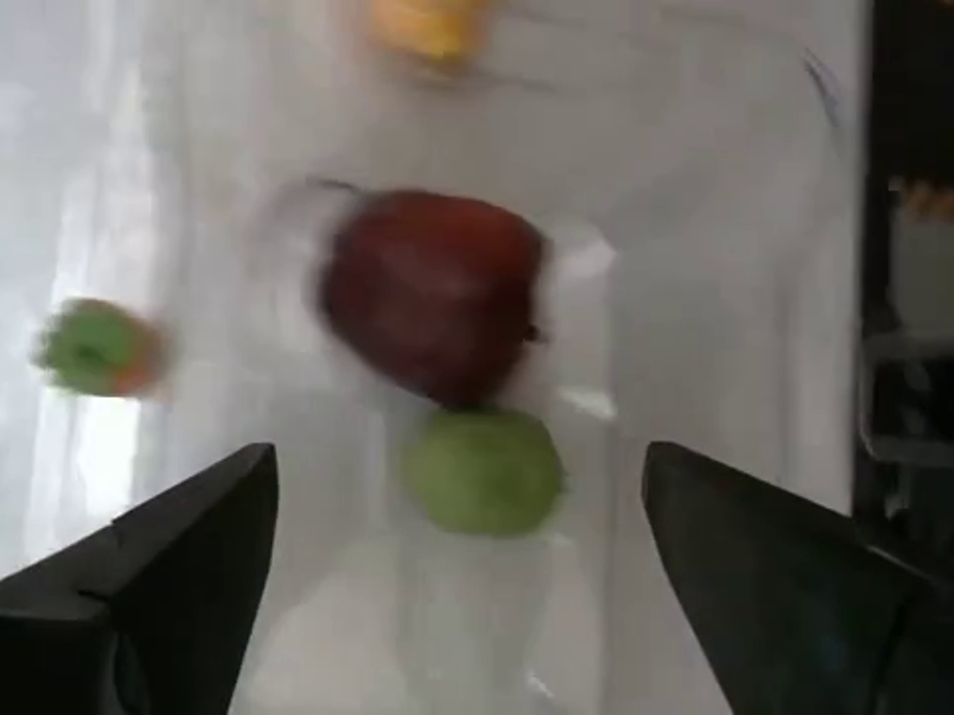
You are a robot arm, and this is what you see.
Only counting the approach direction, the pale green round fruit is forward of the fingertip plane by 3.0 inches.
Centering the tool tip on the pale green round fruit calls for a sideways translation of 0.5 inches to the right.
